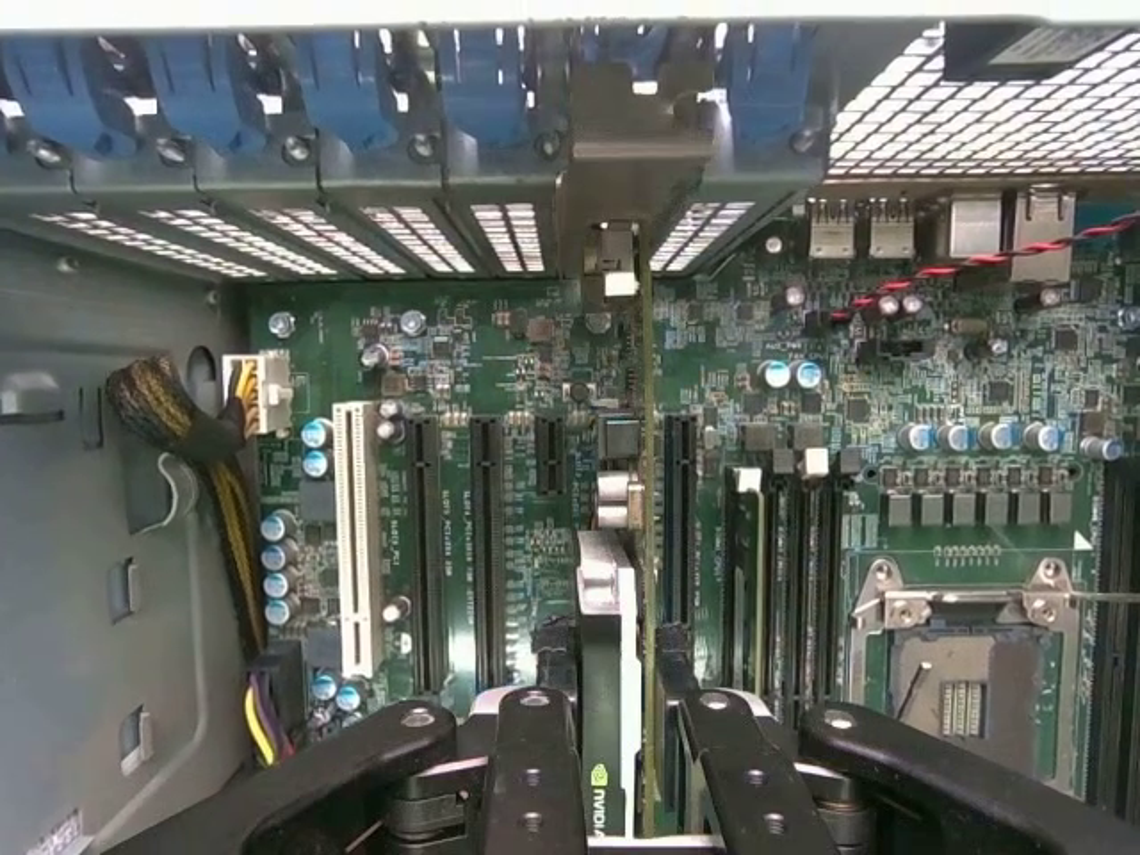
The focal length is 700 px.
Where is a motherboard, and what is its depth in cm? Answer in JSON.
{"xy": [880, 480], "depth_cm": 22.7}
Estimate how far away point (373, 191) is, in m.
0.12
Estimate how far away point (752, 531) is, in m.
0.20
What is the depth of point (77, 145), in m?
0.10
